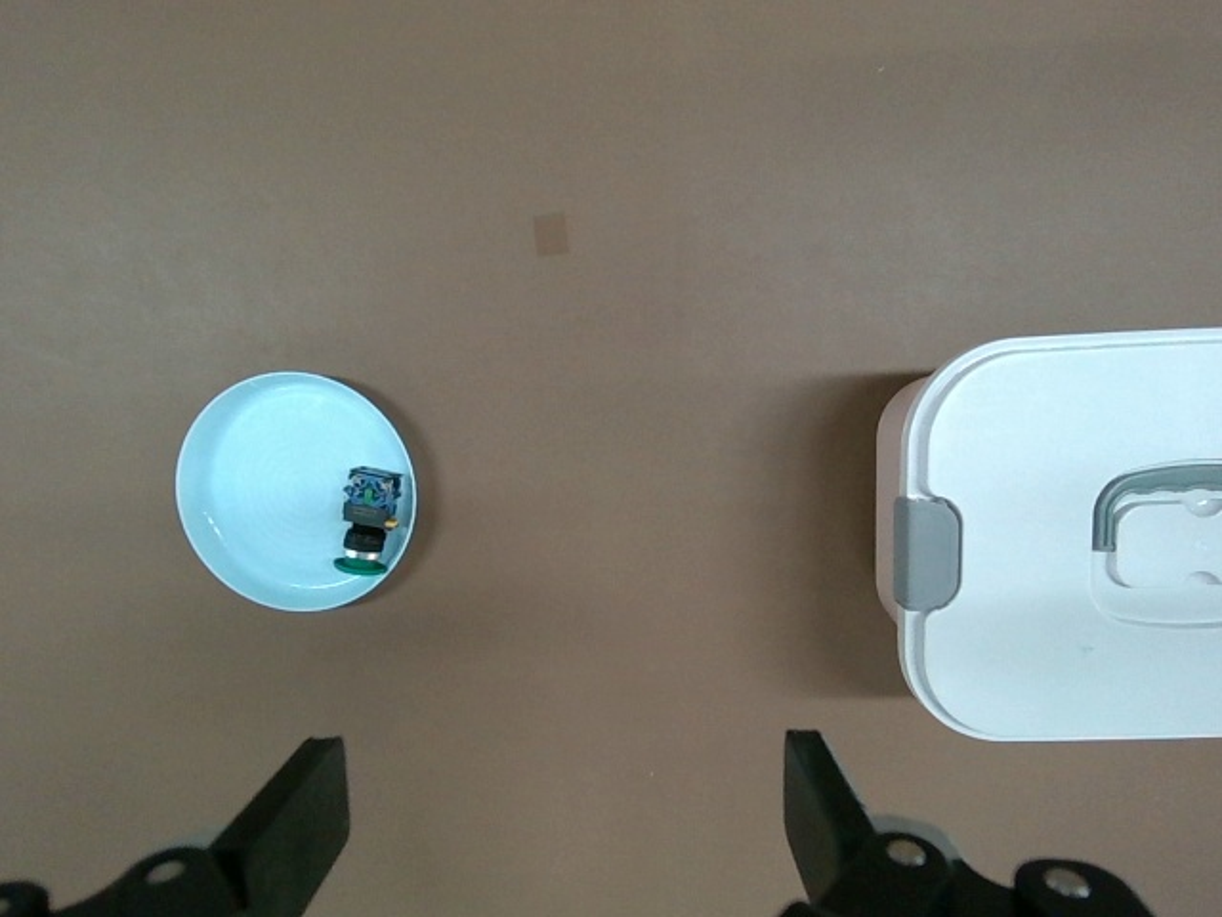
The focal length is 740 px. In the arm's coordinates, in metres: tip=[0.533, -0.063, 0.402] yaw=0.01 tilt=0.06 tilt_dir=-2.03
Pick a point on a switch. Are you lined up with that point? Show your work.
Switch: pixel (367, 516)
Going straight down, the gripper lands at: (619, 471)
Error right in the image ≈ -0.185 m
Error up in the image ≈ -0.025 m
Image right, in the arm's axes = (cos(yaw), sin(yaw)) = (cos(0.01), sin(0.01)) = (1.000, 0.010)
Image up, in the arm's axes = (-sin(yaw), cos(yaw)) = (-0.010, 1.000)
Move = error right * image right + error up * image up = -0.185 * (1.000, 0.010) + (-0.025) * (-0.010, 1.000) = (-0.185, -0.027) m
New position = tip + move = (0.533, -0.063) + (-0.185, -0.027) = (0.348, -0.090) m
Distance to move = sqrt((-0.185)^2 + (-0.027)^2) = 0.187 m
Lined up (within 0.02 m)? 0.187 >= 0.02, so no
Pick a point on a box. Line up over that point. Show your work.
Box: pixel (1068, 572)
Going straight down, the gripper lands at: (619, 471)
Error right in the image ≈ 0.260 m
Error up in the image ≈ -0.039 m
Image right, in the arm's axes = (cos(yaw), sin(yaw)) = (cos(0.01), sin(0.01)) = (1.000, 0.010)
Image up, in the arm's axes = (-sin(yaw), cos(yaw)) = (-0.010, 1.000)
Move = error right * image right + error up * image up = 0.260 * (1.000, 0.010) + (-0.039) * (-0.010, 1.000) = (0.260, -0.036) m
New position = tip + move = (0.533, -0.063) + (0.260, -0.036) = (0.793, -0.099) m
Distance to move = sqrt(0.260^2 + (-0.036)^2) = 0.262 m
Lined up before the move (within 0.02 m)? 0.262 >= 0.02, so no
